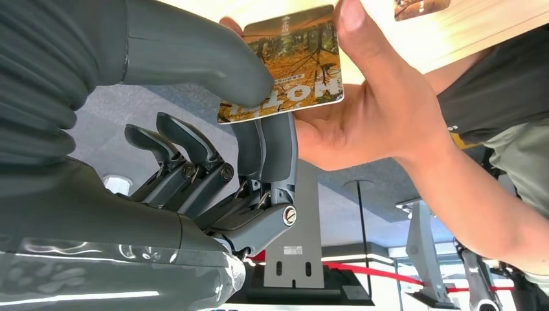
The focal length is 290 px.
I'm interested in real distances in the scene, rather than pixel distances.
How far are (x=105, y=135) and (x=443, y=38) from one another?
6.450 feet

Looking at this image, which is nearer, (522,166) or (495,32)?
(495,32)

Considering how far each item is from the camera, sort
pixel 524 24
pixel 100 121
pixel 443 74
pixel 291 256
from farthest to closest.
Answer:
pixel 100 121 → pixel 291 256 → pixel 443 74 → pixel 524 24

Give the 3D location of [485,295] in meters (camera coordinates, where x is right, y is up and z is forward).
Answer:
(0.886, -0.590, 1.205)

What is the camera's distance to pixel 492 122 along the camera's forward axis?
67.9 centimetres

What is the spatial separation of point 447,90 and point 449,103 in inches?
1.25

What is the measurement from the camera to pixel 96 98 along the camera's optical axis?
5.146 ft

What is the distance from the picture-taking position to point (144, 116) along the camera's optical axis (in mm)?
1732

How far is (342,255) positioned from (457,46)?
349.4 centimetres

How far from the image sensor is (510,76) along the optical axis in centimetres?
58.6

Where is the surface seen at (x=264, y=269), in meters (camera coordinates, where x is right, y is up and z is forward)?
(-0.033, -0.372, 0.934)

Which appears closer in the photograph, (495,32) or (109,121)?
(495,32)

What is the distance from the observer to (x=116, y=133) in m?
1.836

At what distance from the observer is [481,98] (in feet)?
2.067

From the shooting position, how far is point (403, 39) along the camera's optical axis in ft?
1.135

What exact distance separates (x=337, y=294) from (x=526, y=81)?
0.717 meters

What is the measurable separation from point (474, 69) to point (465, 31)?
333mm

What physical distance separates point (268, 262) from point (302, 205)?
0.746ft

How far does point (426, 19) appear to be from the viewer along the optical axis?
12.64 inches

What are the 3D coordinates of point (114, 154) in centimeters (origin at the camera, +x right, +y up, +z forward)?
(-112.4, 0.2, 202.9)

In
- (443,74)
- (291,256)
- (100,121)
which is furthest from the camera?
(100,121)

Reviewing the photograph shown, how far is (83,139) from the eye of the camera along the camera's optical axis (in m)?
1.859
